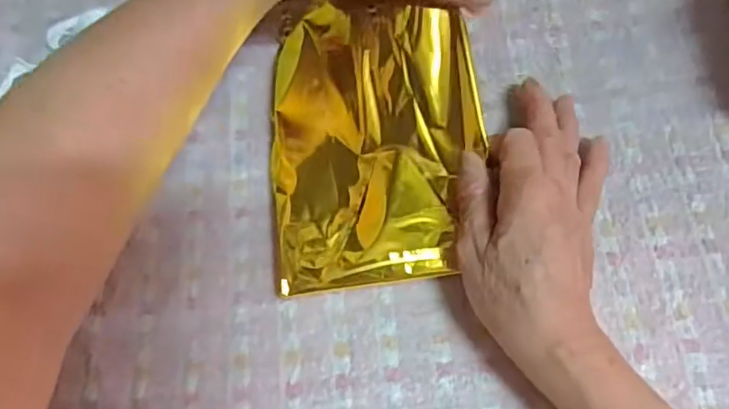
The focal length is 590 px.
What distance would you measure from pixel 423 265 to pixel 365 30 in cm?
15.4

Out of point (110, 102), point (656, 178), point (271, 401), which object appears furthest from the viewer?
point (656, 178)

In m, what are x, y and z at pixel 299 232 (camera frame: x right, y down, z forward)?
(-0.040, 0.017, 0.362)

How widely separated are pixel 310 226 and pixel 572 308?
0.522 ft

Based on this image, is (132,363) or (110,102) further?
(132,363)

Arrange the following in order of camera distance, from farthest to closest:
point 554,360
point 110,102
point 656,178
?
point 656,178
point 554,360
point 110,102

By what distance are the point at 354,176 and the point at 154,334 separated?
0.512 ft

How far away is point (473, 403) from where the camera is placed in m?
0.333

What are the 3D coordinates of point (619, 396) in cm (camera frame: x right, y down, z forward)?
(12.2, 9.2, 27.9)

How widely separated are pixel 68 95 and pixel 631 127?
331mm

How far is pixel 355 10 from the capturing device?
1.239ft

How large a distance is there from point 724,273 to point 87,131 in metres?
0.351

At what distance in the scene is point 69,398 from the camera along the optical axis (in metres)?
0.341

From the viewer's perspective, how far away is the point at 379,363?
1.132ft

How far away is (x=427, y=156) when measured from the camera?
0.370 m

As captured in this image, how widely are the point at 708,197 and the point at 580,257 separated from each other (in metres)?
0.114

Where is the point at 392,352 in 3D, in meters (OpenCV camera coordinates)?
(0.016, 0.088, 0.347)

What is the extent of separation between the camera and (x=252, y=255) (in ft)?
1.225

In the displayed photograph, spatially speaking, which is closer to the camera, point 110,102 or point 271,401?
point 110,102

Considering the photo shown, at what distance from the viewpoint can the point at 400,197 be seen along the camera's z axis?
365 mm

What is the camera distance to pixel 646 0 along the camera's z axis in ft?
1.379

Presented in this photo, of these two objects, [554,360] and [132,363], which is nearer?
[554,360]

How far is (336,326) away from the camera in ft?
1.161
